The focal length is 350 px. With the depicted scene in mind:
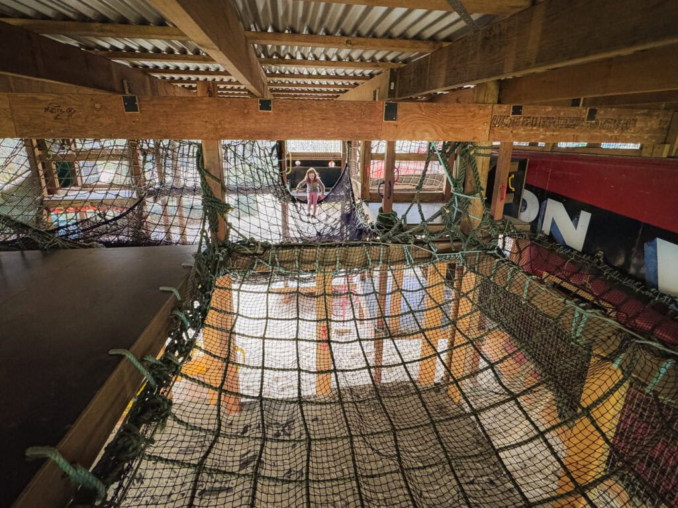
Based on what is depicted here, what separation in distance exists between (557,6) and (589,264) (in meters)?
3.10

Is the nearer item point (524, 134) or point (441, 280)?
point (524, 134)

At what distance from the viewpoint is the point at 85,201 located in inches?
132

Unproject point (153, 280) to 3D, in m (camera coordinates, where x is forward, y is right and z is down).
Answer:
(1.83, -0.97, 0.14)

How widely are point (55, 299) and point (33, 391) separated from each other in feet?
2.35

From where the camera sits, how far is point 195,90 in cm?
526

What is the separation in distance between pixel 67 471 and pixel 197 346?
815 millimetres

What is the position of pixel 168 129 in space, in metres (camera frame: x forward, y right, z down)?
(2.03, -0.99, -0.72)

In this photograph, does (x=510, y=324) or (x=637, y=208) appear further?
(x=637, y=208)

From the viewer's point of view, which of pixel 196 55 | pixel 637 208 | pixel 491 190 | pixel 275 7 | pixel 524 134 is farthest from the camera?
pixel 491 190

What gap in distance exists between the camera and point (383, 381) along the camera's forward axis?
197 inches

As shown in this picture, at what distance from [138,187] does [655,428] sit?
4651 mm

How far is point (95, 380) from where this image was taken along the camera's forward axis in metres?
1.11

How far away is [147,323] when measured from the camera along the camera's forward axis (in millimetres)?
1431

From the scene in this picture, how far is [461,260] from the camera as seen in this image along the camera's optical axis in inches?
102

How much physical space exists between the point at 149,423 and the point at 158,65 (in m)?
3.40

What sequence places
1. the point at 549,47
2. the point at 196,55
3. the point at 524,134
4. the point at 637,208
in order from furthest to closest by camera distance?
the point at 637,208 > the point at 196,55 > the point at 524,134 > the point at 549,47

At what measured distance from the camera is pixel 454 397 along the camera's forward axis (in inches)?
154

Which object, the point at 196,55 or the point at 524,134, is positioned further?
the point at 196,55

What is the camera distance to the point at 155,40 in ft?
7.97

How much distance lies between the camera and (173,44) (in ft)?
8.50

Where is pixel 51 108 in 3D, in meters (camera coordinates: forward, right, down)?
(1.92, -1.58, -0.80)

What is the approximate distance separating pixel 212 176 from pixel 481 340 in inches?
83.8
